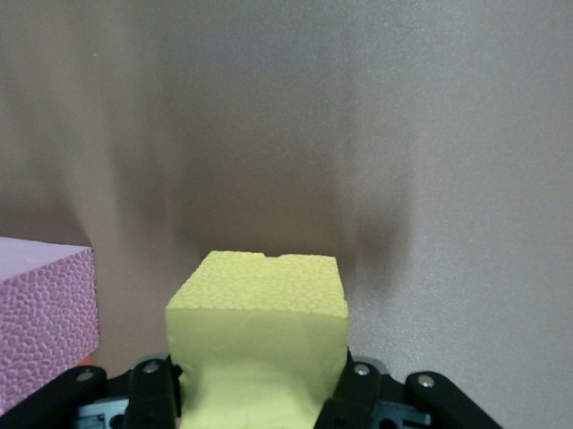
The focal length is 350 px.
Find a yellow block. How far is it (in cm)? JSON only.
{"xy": [257, 322], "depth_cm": 11.0}
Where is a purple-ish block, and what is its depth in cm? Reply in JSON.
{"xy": [48, 310], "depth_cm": 16.1}
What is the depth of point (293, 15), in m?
0.152
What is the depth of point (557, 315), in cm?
15.6
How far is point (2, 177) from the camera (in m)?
0.189
